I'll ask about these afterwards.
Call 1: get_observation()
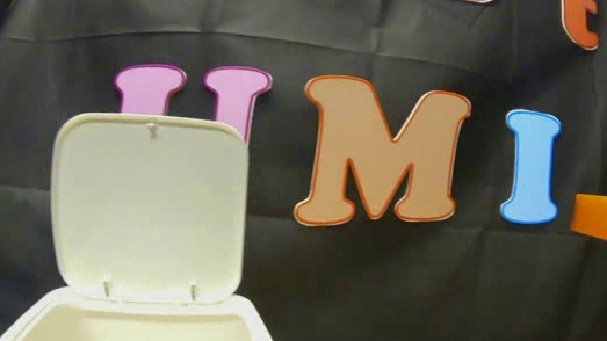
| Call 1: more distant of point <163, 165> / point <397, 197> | point <397, 197> |
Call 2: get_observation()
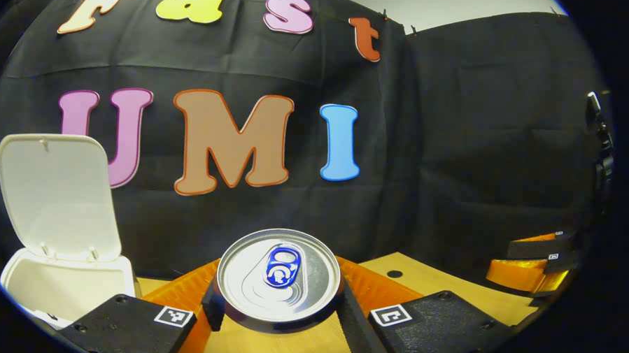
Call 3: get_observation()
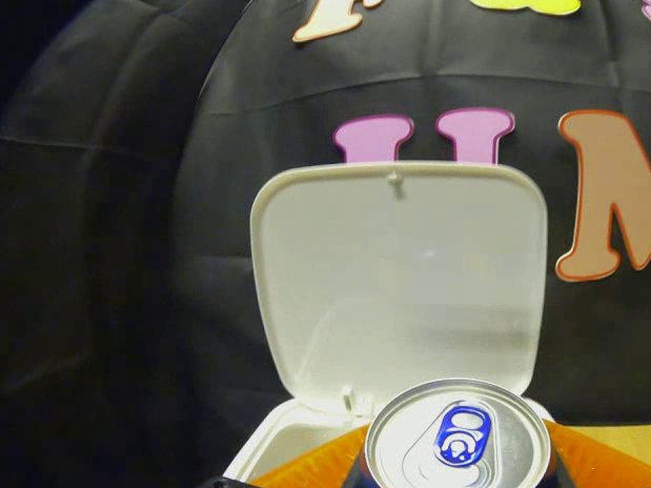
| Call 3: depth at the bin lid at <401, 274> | 0.213 metres |
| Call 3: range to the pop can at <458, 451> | 0.093 metres |
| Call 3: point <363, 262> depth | 0.219 metres |
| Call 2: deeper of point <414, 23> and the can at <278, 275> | point <414, 23> |
